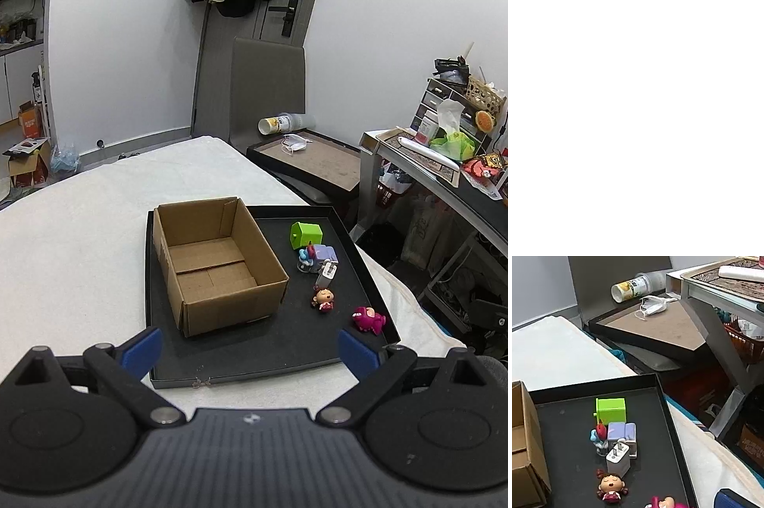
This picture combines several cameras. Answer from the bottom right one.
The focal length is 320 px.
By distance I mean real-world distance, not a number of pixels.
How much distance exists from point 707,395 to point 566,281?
124.5cm

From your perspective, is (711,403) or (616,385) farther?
(711,403)

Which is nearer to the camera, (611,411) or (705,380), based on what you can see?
(611,411)

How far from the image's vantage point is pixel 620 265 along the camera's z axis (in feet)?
3.299

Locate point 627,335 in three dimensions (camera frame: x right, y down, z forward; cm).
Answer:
(-2.5, -11.2, 76.6)

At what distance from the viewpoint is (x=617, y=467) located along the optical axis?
427mm

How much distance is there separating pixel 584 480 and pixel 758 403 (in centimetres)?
54.9

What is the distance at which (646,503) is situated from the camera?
0.414 m

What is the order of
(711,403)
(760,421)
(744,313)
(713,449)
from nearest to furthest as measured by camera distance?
(744,313) → (713,449) → (760,421) → (711,403)

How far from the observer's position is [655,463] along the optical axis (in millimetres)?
467

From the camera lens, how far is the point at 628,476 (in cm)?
45.1

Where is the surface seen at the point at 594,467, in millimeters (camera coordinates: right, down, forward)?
(-64, 127, 464)

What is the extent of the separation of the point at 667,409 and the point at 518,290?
143.1 cm

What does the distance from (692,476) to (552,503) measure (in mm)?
201

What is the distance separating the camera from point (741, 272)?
474 millimetres

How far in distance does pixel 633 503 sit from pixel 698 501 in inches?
3.49

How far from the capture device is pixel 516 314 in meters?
1.694

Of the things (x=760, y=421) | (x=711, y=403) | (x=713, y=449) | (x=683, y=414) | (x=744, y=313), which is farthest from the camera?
(x=711, y=403)

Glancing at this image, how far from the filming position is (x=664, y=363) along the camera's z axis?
71.1 centimetres

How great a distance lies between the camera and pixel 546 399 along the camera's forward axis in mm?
577

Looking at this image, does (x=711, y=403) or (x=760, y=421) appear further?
(x=711, y=403)

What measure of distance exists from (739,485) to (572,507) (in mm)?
234

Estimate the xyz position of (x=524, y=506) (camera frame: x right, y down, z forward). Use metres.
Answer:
(-0.152, 0.168, 0.395)
